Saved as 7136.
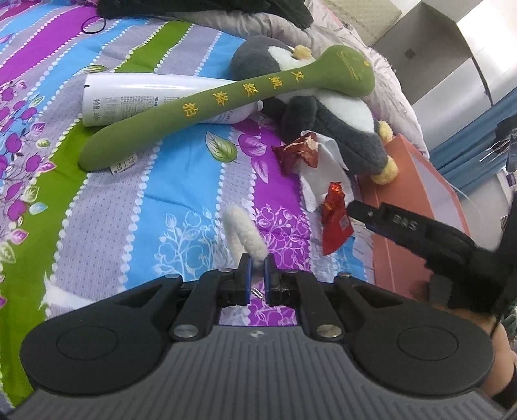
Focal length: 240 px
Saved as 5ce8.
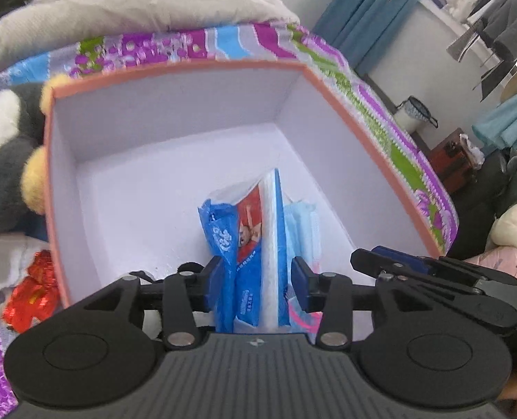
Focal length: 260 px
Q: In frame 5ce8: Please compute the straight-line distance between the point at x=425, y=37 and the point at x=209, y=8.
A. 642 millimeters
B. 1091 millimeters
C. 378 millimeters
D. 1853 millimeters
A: D
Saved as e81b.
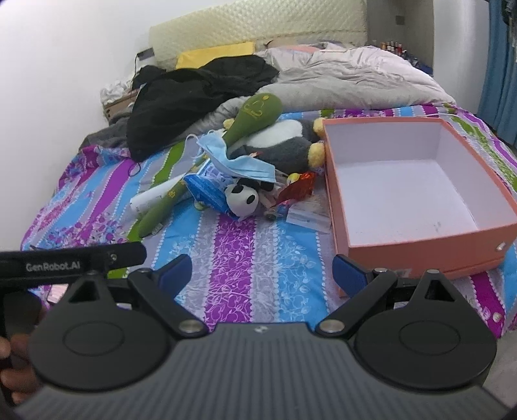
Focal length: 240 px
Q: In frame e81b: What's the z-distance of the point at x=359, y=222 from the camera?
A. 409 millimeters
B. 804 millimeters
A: A
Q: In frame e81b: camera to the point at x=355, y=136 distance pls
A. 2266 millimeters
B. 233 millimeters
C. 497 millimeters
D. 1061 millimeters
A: C
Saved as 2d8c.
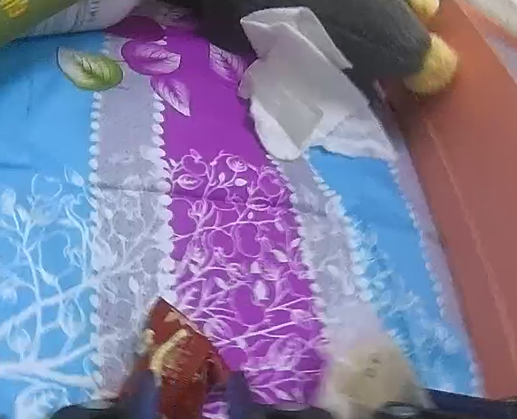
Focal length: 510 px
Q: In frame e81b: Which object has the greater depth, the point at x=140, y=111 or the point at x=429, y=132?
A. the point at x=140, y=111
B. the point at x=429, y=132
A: A
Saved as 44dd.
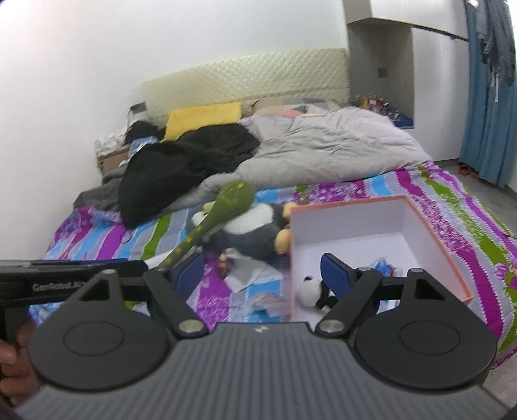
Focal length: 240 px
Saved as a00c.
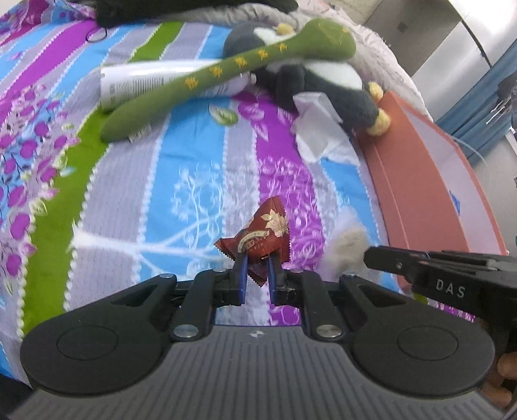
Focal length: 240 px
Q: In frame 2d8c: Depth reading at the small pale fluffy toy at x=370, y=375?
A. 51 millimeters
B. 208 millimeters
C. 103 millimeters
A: B
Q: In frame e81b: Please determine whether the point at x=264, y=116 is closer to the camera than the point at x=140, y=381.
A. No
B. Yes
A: A
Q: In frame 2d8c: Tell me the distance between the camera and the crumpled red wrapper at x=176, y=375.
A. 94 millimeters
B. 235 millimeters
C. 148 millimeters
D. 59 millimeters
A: C
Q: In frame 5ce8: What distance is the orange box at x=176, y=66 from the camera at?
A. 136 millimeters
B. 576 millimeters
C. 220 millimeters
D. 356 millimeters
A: C
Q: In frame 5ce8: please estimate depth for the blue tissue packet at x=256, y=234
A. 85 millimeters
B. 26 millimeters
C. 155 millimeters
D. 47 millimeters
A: C
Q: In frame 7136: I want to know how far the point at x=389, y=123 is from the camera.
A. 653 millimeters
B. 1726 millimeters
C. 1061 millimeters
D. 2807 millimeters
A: A
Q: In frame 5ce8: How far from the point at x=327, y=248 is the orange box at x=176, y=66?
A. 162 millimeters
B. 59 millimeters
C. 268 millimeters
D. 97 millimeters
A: C
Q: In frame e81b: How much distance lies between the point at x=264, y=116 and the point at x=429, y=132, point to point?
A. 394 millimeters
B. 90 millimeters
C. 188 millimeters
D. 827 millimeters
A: A
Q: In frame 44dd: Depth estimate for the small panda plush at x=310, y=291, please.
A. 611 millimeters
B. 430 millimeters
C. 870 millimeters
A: B
